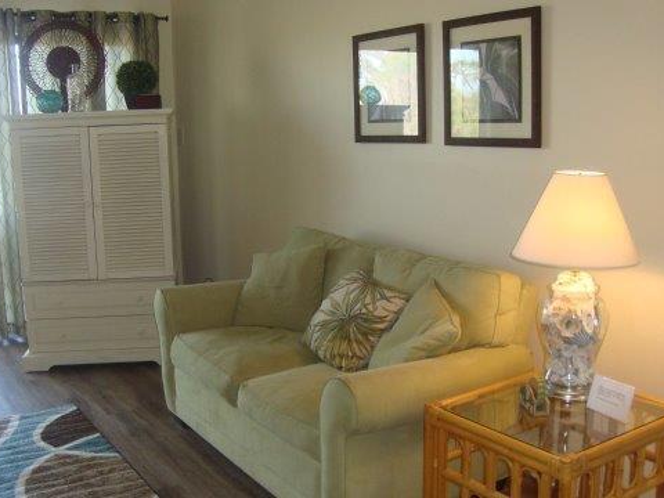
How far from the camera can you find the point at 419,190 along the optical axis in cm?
348

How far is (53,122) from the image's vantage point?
4279mm

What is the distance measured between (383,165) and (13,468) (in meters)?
2.11

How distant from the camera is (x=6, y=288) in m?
4.97

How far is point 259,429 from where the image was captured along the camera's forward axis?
2869 millimetres

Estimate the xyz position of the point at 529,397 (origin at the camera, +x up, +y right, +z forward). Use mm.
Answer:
(-449, 594, 2362)

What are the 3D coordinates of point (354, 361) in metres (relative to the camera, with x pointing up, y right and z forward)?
(-0.43, 0.09, 2.97)

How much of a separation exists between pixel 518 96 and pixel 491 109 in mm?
147

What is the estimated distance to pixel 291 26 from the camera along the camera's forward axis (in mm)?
4201

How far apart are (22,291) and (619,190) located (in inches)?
130

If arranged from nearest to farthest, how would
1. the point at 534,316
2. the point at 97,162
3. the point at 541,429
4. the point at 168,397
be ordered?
1. the point at 541,429
2. the point at 534,316
3. the point at 168,397
4. the point at 97,162

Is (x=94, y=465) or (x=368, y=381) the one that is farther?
(x=94, y=465)

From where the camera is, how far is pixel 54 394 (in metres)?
4.03

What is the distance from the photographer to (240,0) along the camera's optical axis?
4.64m

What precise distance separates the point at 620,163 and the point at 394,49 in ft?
4.10

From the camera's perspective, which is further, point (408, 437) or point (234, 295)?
point (234, 295)

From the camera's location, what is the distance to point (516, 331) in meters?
2.83

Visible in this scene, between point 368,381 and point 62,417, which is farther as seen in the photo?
point 62,417

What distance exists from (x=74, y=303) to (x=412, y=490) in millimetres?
2589

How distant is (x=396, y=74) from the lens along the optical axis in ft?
11.5

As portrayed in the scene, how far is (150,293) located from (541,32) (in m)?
2.67

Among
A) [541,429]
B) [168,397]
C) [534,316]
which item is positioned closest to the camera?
[541,429]

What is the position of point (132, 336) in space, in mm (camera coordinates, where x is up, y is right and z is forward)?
(-519, -1180, 4503)
